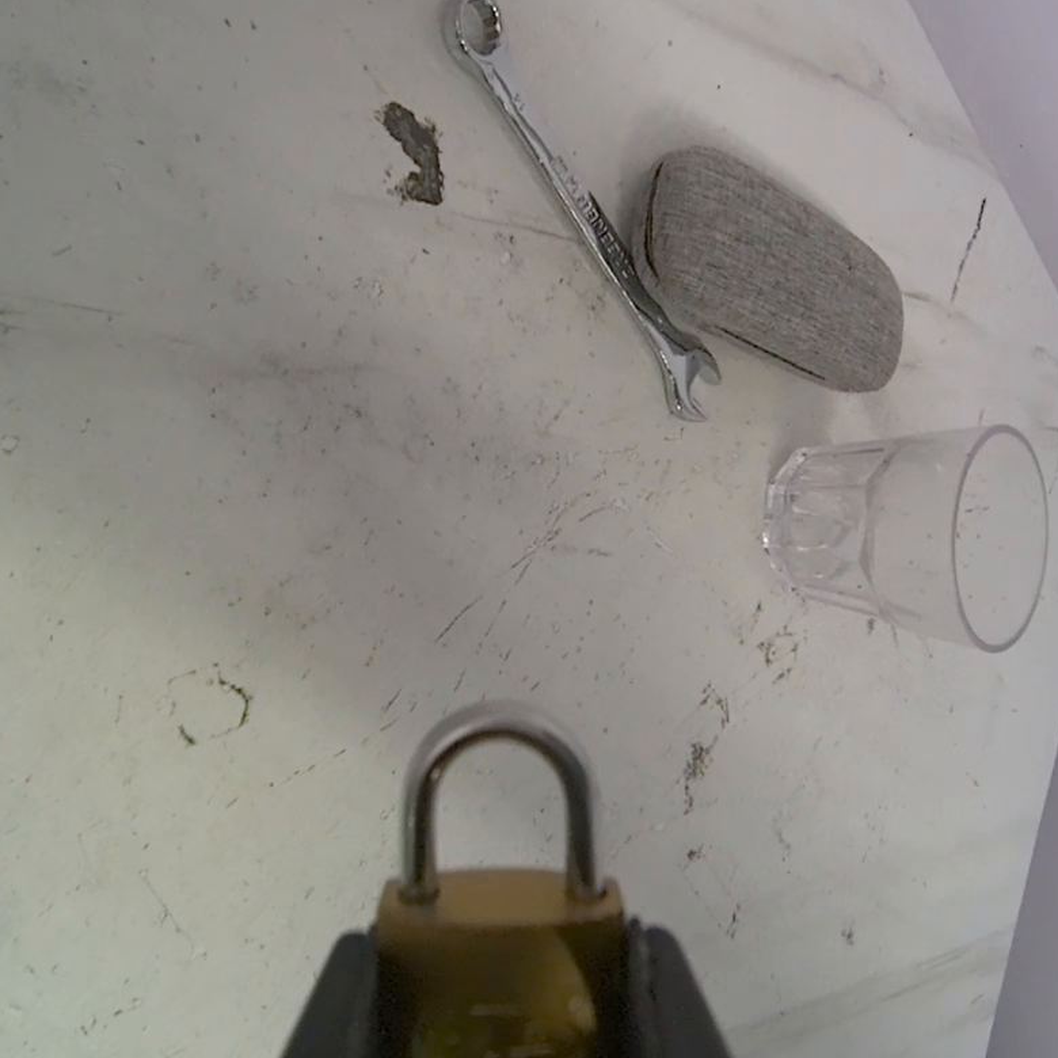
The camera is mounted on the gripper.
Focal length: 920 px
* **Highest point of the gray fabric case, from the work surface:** 4 centimetres
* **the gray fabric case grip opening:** 6 centimetres
